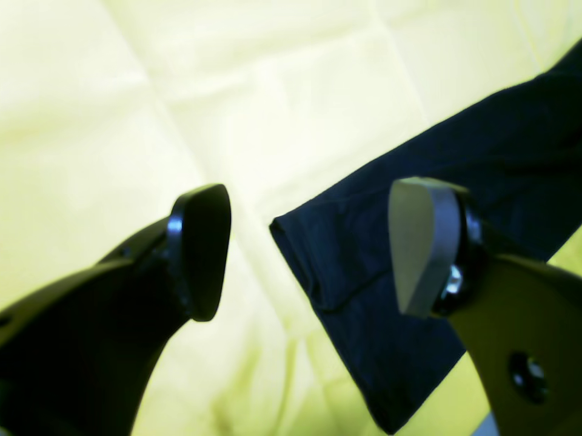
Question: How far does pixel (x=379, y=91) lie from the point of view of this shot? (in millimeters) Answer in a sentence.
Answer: The camera is 303 mm from pixel (x=379, y=91).

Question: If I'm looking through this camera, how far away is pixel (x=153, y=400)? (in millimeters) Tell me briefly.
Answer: Somewhere near 220 mm.

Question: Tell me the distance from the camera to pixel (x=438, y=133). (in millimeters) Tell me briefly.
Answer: Depth: 319 mm.

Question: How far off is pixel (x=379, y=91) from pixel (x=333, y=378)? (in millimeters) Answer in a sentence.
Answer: They're about 253 mm apart.

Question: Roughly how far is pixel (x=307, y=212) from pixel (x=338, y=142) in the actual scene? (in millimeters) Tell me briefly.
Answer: Just about 70 mm.

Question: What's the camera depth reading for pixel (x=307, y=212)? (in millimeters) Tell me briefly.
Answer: About 270 mm.

